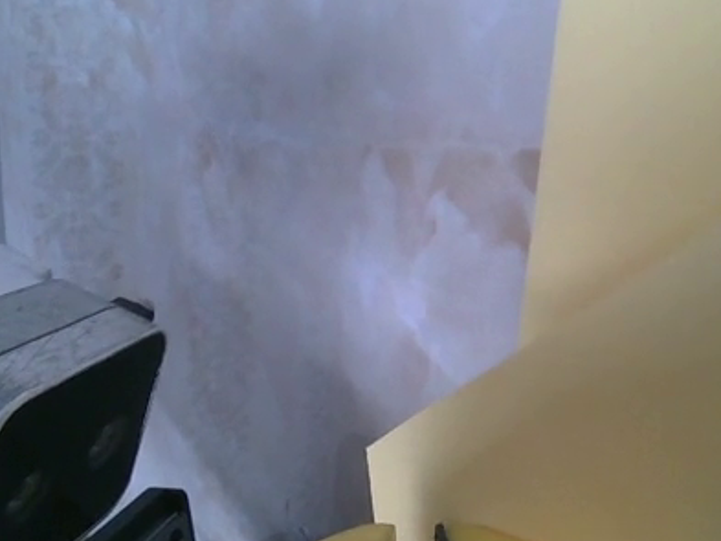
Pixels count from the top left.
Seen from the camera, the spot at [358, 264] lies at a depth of 15.4 cm.
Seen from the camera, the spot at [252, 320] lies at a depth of 20.1 cm.
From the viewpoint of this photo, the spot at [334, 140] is 15.7 cm away.
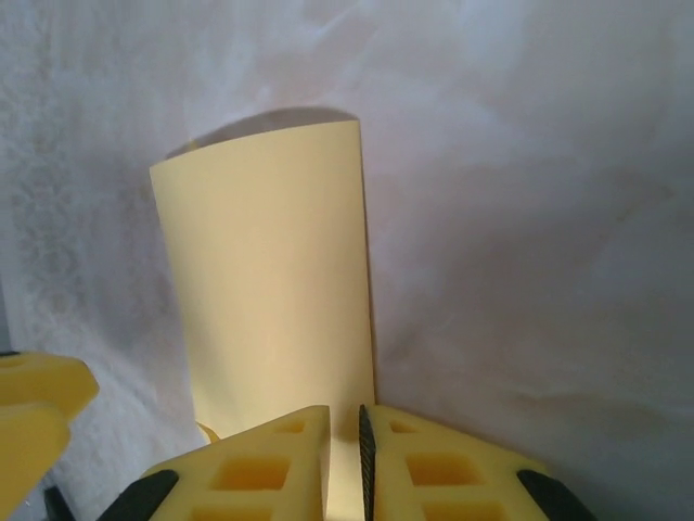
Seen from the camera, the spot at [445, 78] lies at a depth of 7.3 cm.
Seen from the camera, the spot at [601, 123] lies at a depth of 5.8 cm.
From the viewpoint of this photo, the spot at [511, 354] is 7.2 cm away.
